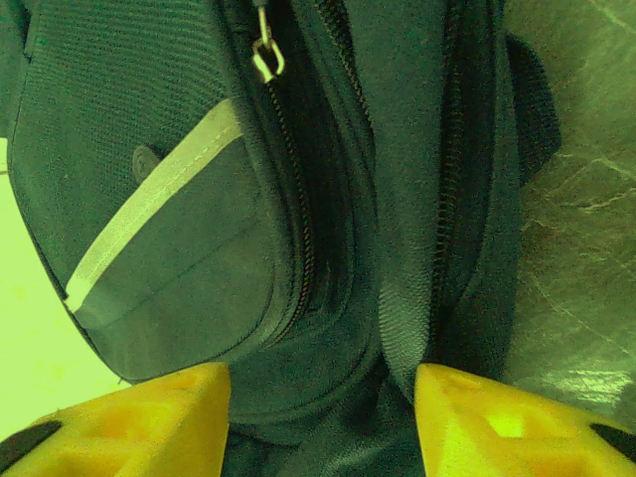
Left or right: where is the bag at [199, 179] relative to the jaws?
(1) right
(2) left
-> 2
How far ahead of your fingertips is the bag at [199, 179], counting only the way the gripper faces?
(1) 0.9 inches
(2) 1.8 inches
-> 2
